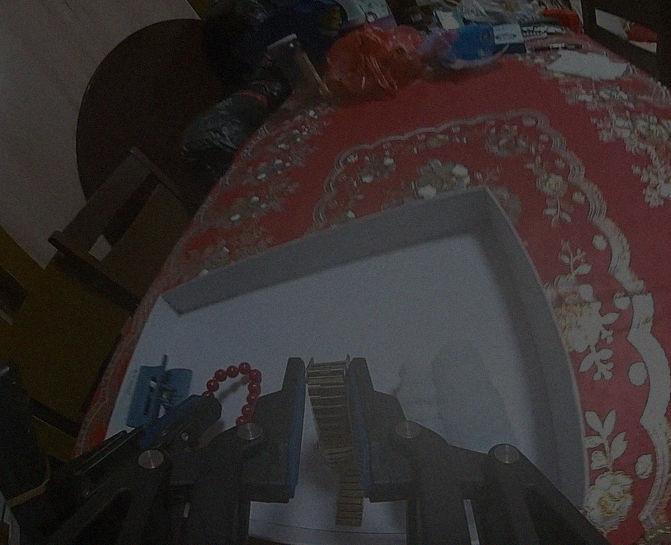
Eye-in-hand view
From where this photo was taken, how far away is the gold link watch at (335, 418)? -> The gold link watch at (335, 418) sits about 120 mm away.
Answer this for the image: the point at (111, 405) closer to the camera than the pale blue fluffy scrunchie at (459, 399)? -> no
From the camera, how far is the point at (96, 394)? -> Around 331 mm.
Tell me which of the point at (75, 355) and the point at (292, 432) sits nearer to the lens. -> That would be the point at (292, 432).
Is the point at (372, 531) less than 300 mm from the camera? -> yes
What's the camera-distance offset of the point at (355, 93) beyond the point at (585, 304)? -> Roughly 398 mm.
